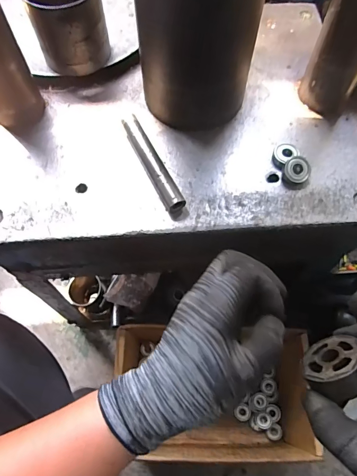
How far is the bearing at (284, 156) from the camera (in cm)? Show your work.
Opposite edges: (274, 165), (294, 146)
Real size: about 3.3 cm
Size in the image = sqrt((294 - 274)^2 + (165 - 146)^2) = 28 px
Focal length: about 360 px
Distance = focal length * real size / size in the image = 360 * 3.3 / 28 = 42.4 cm
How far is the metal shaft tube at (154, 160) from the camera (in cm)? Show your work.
Opposite edges: (126, 118), (179, 212)
Real size: about 12.7 cm
Size in the image = sqrt((179 - 126)^2 + (212 - 118)^2) = 108 px
Distance = focal length * real size / size in the image = 360 * 12.7 / 108 = 42.3 cm
